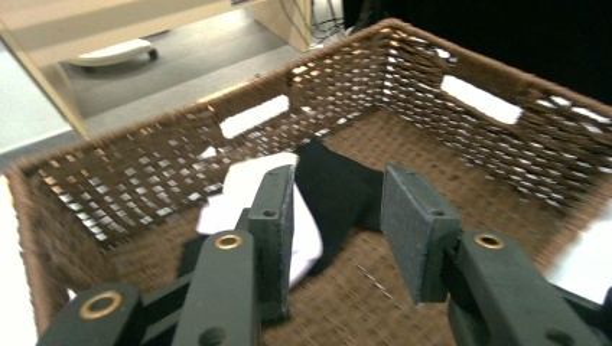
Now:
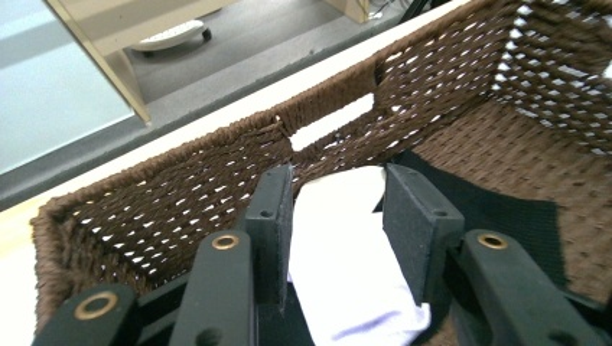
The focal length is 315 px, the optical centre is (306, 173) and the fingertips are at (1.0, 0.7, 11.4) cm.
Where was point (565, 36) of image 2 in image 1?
[418, 62]
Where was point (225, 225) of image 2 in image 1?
[166, 196]
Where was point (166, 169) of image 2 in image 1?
[119, 140]
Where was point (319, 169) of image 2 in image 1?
[245, 153]
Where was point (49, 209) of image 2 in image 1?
[20, 163]
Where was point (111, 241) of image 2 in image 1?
[66, 200]
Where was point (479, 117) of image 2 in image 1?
[373, 120]
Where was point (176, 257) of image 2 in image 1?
[122, 222]
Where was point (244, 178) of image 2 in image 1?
[183, 154]
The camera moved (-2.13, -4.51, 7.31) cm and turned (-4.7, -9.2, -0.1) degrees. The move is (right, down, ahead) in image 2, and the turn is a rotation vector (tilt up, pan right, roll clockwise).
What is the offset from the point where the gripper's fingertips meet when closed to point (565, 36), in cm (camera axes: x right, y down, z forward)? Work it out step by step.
Match in image 1: (418, 62)
Lens distortion: small
Corrected for the turn = (418, 62) rotated by (4.7, 9.2, 0.1) degrees = (485, 22)
Disparity in x = 485 - 565 = -80 px
Pixels from centre = 485 - 306 = 179 px
Depth = (focal length × move right - pixels from centre × move ahead) / disparity = (315 × (-2.13) - 179 × 7.31) / (-80) = (-670.95 - 1308.49) / (-80) = -1979.44 / (-80) = 24.7 cm
Right of the camera ≈ 20.5 cm
Down from the camera ≈ -10.9 cm
From the fingertips = (right, down, depth) - fingertips = (20.5, -10.9, 24.7) - (1.0, 0.7, 11.4) = (19.5, -11.6, 13.3) cm
Between the fingers? no
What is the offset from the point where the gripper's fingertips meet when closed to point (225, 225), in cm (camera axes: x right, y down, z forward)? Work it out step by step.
Match in image 1: (166, 196)
Lens distortion: small
Corrected for the turn = (166, 196) rotated by (4.7, 9.2, 0.1) degrees = (223, 169)
Disparity in y = 169 - 225 = -56 px
Pixels from centre = 169 - 173 = -4 px
Depth = (focal length × move down - pixels from centre × move ahead) / disparity = (315 × (-4.51) - (-4) × 7.31) / (-56) = (-1420.65 - (-29.24)) / (-56) = -1391.41 / (-56) = 24.8 cm
Right of the camera = (x - centre x) × depth / focal length = (225 - 306) × 24.8 / 315 = -6.4 cm
Down from the camera = (y - centre y) × depth / focal length = (225 - 173) × 24.8 / 315 = 4.1 cm
From the fingertips = (right, down, depth) - fingertips = (-6.4, 4.1, 24.8) - (1.0, 0.7, 11.4) = (-7.4, 3.4, 13.4) cm
Between the fingers? no
